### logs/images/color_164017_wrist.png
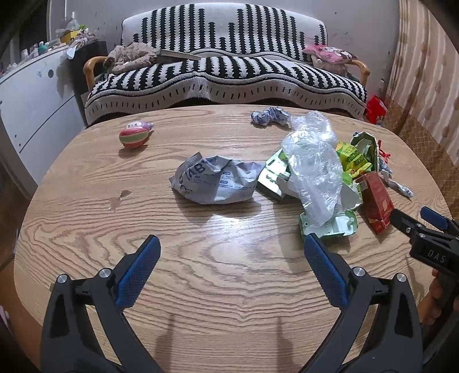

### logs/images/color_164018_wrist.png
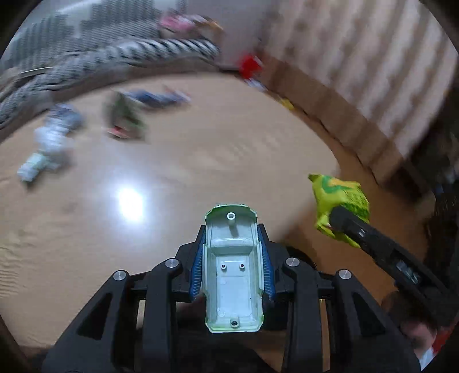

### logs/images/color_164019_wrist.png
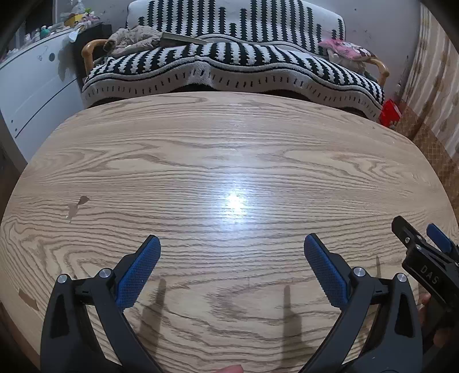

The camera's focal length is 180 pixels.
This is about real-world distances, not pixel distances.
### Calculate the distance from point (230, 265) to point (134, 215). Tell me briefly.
About 4.3 inches.

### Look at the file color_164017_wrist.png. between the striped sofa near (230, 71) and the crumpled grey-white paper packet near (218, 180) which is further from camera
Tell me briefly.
The striped sofa lies farther out.

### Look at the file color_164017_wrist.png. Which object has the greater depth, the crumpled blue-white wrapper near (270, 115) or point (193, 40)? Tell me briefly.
Point (193, 40) is more distant.

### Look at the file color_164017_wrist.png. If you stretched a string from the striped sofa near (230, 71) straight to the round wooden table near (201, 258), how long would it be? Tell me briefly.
Close to 30.3 inches.

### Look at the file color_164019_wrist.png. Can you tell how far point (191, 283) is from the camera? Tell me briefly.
Roughly 5.1 inches.

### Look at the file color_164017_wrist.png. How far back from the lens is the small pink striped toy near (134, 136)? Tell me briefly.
Approximately 11.1 inches.

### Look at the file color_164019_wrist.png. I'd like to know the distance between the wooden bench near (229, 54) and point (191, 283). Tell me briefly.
It comes to 29.6 inches.

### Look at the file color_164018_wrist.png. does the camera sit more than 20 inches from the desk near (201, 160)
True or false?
False.

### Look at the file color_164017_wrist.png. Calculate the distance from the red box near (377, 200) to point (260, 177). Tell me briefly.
About 7.3 inches.

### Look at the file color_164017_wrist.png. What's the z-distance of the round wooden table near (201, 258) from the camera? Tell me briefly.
Close to 7.1 inches.

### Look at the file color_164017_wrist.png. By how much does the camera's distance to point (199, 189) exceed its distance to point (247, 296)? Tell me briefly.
I'd say 2.2 inches.

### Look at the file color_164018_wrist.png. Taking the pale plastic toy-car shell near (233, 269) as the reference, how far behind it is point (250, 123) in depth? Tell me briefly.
11.2 inches.

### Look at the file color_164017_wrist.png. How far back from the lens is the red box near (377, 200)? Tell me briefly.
About 7.6 inches.

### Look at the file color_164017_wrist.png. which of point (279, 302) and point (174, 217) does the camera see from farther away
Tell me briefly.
Point (174, 217), I'd say.

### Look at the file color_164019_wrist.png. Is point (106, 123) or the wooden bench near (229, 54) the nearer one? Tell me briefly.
That's point (106, 123).

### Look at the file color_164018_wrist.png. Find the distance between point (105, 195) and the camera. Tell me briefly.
Close to 7.5 inches.

